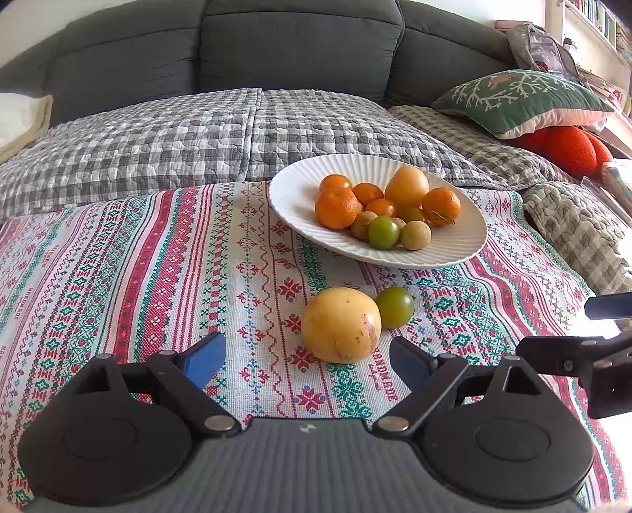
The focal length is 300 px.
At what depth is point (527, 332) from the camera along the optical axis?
190mm

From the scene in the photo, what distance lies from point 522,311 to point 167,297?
0.968 feet

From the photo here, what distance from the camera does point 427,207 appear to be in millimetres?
257

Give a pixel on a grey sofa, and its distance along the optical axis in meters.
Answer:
[296, 47], 0.634 meters

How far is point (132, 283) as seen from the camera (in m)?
0.20

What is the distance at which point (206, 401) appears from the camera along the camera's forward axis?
0.07 metres

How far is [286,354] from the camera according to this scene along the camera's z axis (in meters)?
0.18

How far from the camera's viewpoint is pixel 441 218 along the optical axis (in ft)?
0.81

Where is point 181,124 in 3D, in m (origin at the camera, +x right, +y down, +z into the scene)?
(-0.174, -0.202, 0.346)

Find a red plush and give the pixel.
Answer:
[569, 148]

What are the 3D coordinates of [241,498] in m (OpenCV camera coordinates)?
(-0.011, 0.040, 0.039)

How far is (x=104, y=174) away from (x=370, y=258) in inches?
13.62

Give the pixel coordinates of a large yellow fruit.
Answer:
[341, 324]

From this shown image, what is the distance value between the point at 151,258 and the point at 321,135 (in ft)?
0.86

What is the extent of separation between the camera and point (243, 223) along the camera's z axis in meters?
0.27

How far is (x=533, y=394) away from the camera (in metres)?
0.06

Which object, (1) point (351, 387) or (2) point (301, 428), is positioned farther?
(1) point (351, 387)

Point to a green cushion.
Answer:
(521, 98)

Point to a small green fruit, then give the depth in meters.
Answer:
[395,307], 0.186 meters

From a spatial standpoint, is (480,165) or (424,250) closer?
(424,250)

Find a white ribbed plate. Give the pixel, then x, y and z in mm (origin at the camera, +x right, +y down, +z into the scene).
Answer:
(292, 189), at (-14, -78, 278)

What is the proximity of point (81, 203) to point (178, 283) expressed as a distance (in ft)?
0.80
